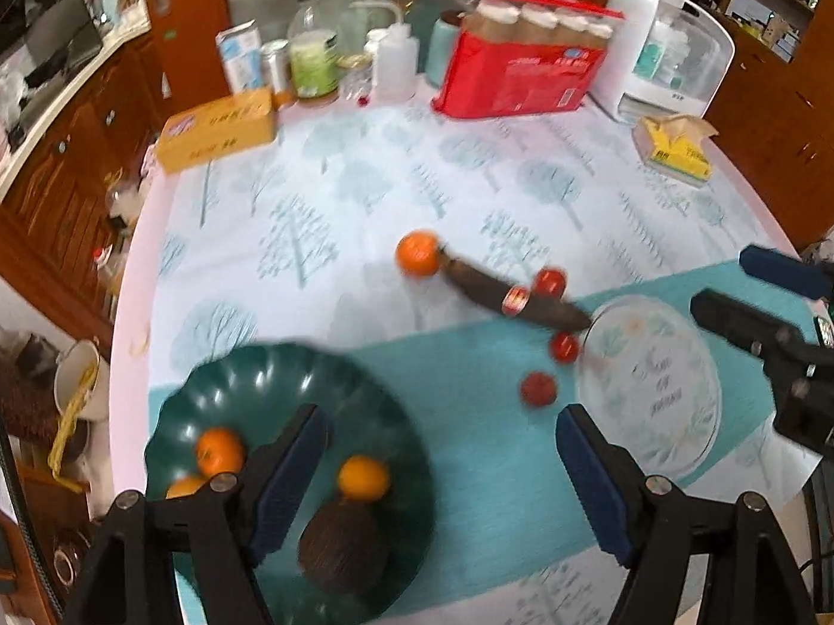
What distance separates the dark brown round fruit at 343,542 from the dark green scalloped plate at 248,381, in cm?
The distance separating the dark brown round fruit at 343,542 and the dark green scalloped plate at 248,381 is roughly 15.3cm.
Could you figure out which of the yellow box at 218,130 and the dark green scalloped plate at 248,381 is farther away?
In this photo, of the yellow box at 218,130 and the dark green scalloped plate at 248,381, the more distant one is the yellow box.
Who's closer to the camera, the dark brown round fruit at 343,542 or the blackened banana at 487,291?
Of the blackened banana at 487,291 and the dark brown round fruit at 343,542, the one nearer the lens is the dark brown round fruit.
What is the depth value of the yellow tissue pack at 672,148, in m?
The z-distance from the camera to the yellow tissue pack at 672,148 is 0.470m.
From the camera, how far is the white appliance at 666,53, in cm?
Relative to the camera, the white appliance at 666,53 sits at a depth of 46.8cm.
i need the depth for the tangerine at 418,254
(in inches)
The camera sees the tangerine at 418,254 at a depth of 12.9in.
